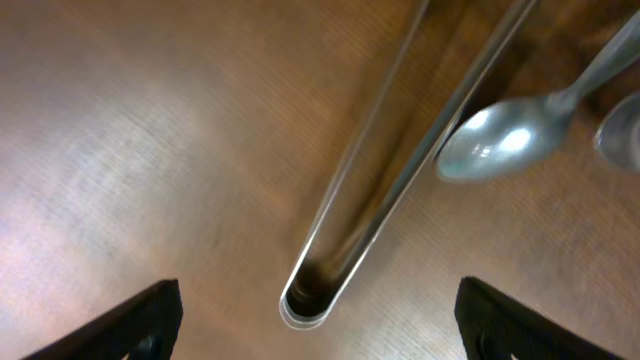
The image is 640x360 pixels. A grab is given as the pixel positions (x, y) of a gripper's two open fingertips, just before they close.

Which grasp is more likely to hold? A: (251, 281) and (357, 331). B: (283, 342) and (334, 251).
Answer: A

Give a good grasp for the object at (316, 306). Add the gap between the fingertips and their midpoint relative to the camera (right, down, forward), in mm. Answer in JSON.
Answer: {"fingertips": [[261, 287], [348, 326]], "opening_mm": 47, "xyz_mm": [-8, 63, 161]}

